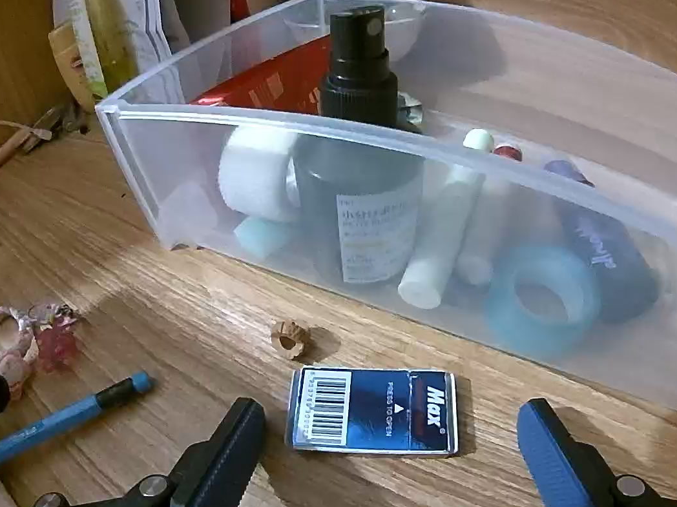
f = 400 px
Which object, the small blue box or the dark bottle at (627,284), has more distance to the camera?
small blue box
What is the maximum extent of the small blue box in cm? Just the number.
5.1
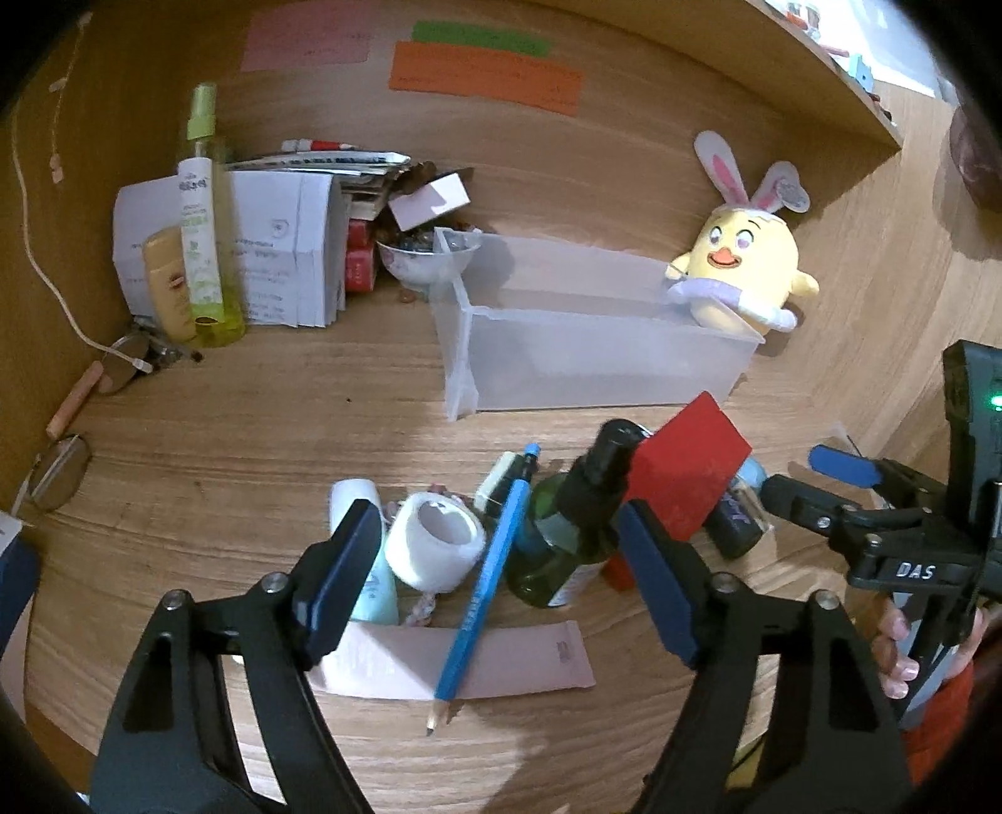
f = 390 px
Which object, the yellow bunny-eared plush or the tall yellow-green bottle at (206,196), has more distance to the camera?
yellow bunny-eared plush
